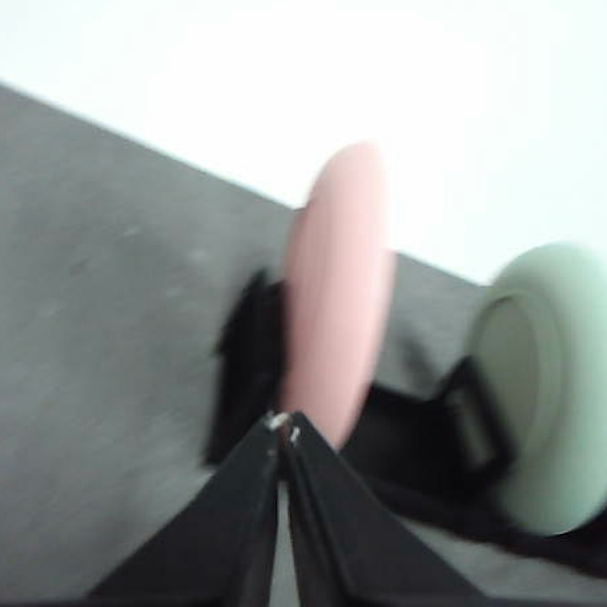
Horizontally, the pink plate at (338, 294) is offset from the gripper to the right.
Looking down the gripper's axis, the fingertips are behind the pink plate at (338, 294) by 16.8 cm.
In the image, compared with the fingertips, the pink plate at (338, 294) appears higher.
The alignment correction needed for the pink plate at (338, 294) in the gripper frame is 2.6 cm to the right and 3.5 cm down.
